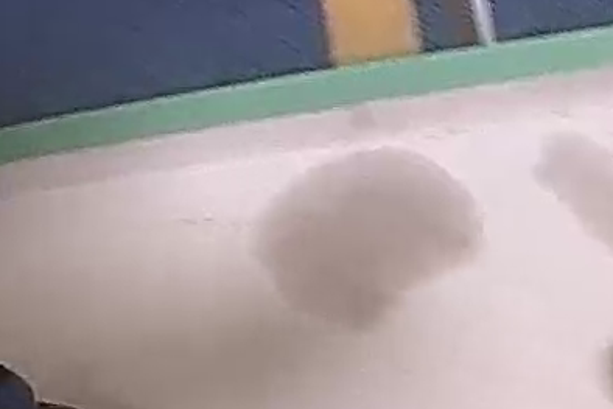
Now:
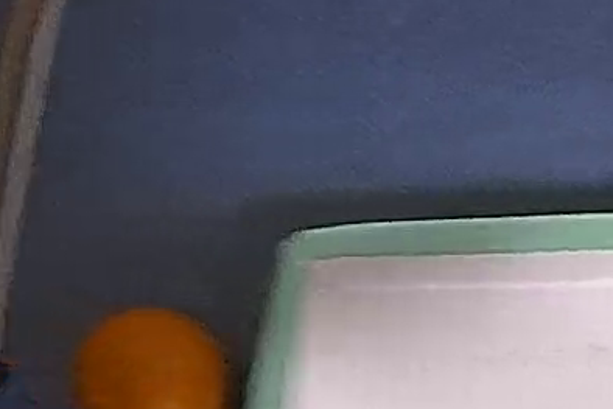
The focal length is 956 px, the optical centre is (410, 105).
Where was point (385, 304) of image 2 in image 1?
[40, 204]
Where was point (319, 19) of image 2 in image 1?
[4, 5]
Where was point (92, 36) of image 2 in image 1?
out of view
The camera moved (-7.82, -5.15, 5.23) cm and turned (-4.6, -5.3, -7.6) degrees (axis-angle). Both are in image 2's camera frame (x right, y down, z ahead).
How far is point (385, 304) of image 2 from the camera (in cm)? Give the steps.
Same point in image 1: (40, 204)
Lens distortion: too large to triangulate
Estimated depth ~ 21.8 cm
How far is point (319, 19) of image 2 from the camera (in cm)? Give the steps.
Same point in image 1: (4, 5)
Lens distortion: too large to triangulate
Estimated depth ~ 25.9 cm
